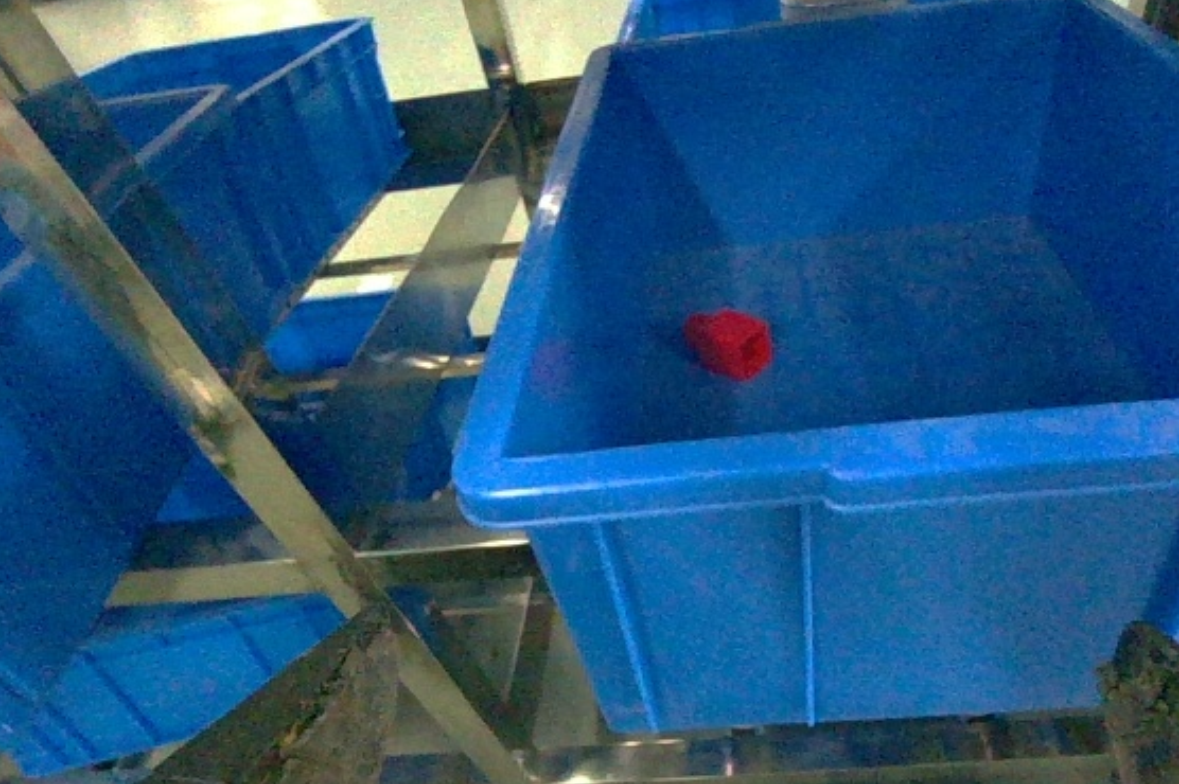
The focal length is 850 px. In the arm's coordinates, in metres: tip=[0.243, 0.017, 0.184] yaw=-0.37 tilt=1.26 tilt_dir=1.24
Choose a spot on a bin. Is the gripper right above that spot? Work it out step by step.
Bin: at (872, 484)
Going straight down, the gripper lands: below the image
Gap right in the image: about 0.032 m
Gap up in the image: about 0.103 m
Image right, in the arm's axes = (cos(yaw), sin(yaw)) = (cos(-0.37), sin(-0.37)) = (0.932, -0.362)
Image up, in the arm's axes = (-sin(yaw), cos(yaw)) = (0.362, 0.932)
Move = gap right * image right + gap up * image up = 0.032 * (0.932, -0.362) + 0.103 * (0.362, 0.932) = (0.067, 0.084) m
Target = tip + move = (0.243, 0.017) + (0.067, 0.084) = (0.310, 0.101) m
Length of the move = sqrt(0.067^2 + 0.084^2) = 0.107 m
Lined up (within 0.02 m)? 0.107 >= 0.02, so no
